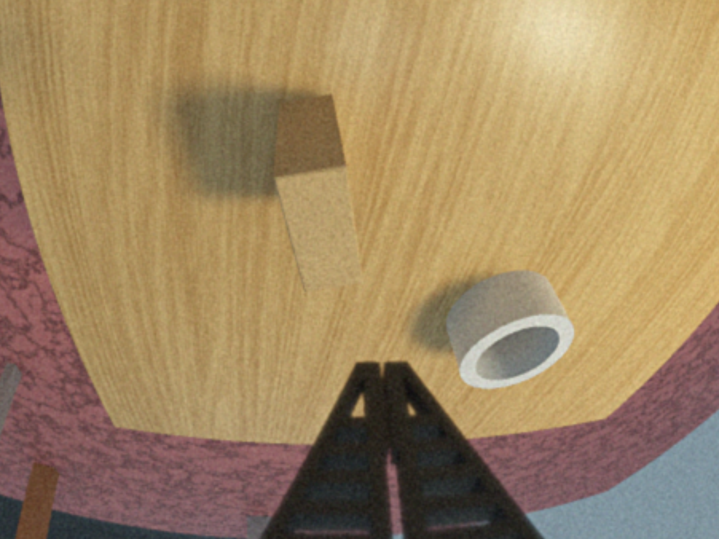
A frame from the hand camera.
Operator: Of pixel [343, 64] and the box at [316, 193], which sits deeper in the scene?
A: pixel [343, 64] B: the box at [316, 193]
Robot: A
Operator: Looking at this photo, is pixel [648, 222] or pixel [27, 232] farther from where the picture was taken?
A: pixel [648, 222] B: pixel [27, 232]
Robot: B
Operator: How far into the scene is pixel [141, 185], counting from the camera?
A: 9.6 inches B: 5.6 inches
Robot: A
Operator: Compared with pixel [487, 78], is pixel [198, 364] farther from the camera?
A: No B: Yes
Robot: B
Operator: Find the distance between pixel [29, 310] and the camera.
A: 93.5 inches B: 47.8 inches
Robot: B
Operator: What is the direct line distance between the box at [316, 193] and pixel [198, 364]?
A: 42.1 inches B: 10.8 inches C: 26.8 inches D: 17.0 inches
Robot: B
